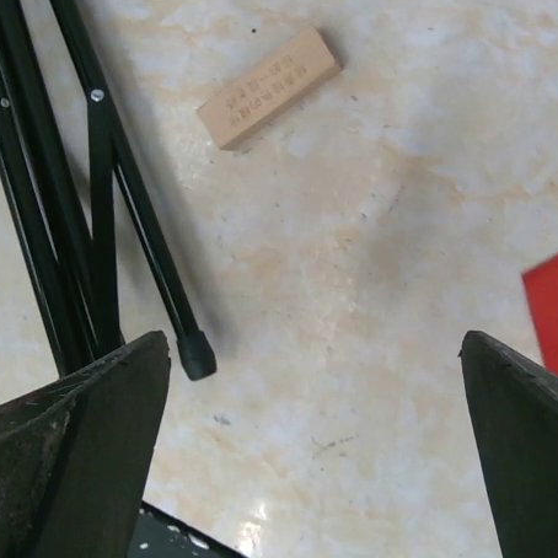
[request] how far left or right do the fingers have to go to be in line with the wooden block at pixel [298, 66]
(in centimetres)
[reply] Left 1.1 centimetres
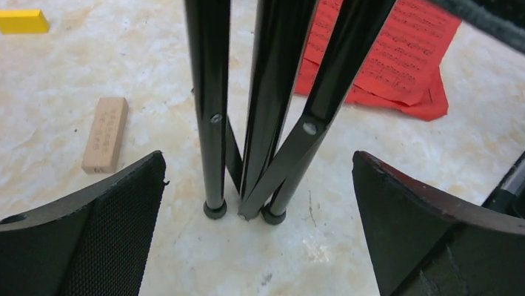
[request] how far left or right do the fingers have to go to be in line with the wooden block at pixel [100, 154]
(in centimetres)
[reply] Left 13.8 centimetres
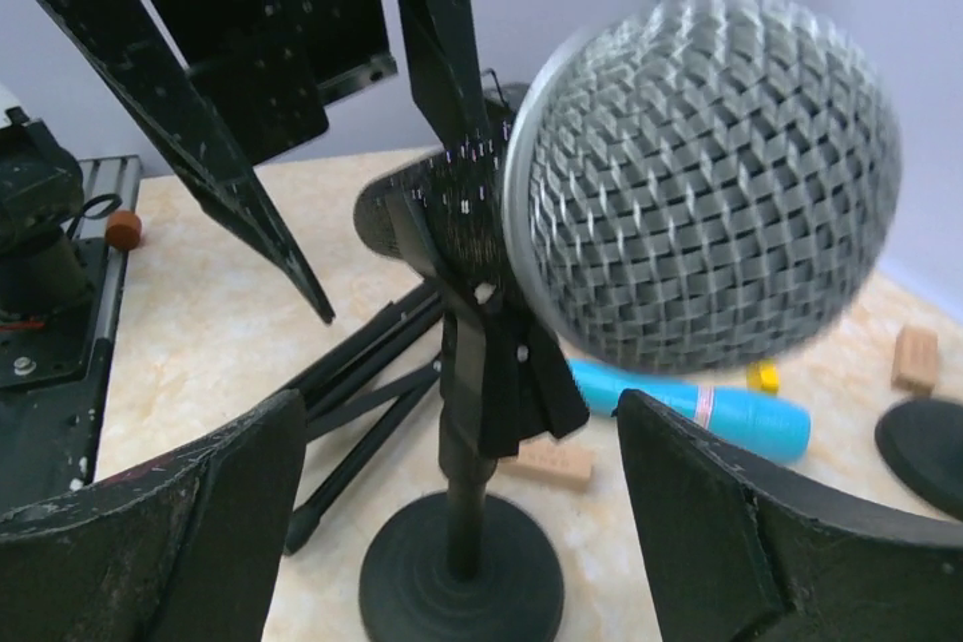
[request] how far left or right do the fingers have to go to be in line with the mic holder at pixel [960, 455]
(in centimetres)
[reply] Right 32.4 centimetres
